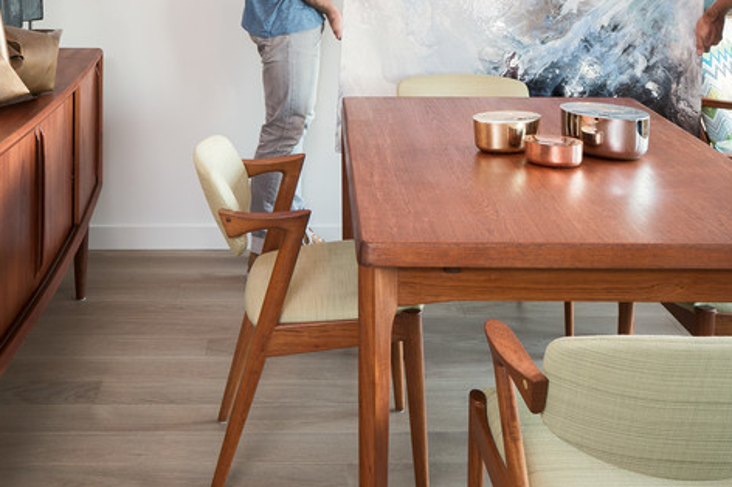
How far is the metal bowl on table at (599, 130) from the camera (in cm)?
290.4
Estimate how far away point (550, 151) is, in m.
2.814
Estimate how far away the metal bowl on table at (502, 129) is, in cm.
295.3
